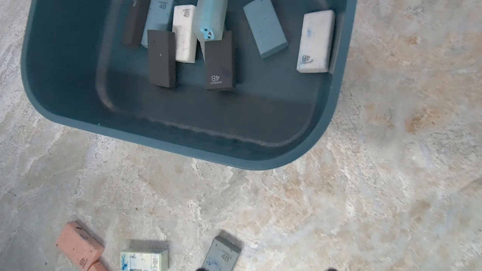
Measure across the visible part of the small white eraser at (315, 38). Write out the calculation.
Real size ≈ 4.6 cm
Opposite edges: (311, 72), (319, 11)
Apparent size = √((319 - 311)² + (72 - 11)²) = 62 px
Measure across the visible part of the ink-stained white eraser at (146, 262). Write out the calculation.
Real size ≈ 4.4 cm
Opposite edges: (120, 262), (168, 262)
Apparent size = 168 - 120 = 48 px
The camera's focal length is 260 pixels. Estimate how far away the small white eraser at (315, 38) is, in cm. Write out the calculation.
Distance from the camera = focal length × real size / apparent size = 260 × 4.6 / 62 = 19.3 cm
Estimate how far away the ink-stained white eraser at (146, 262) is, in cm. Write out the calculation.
Distance from the camera = focal length × real size / apparent size = 260 × 4.4 / 48 = 23.8 cm
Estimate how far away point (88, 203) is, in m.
0.256
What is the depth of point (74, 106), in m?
0.221
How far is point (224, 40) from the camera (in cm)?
21.3
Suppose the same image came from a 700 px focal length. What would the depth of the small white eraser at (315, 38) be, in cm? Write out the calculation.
Distance from the camera = focal length × real size / apparent size = 700 × 4.6 / 62 = 51.9 cm
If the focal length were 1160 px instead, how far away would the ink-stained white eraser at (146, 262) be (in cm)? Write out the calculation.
Distance from the camera = focal length × real size / apparent size = 1160 × 4.4 / 48 = 106.3 cm
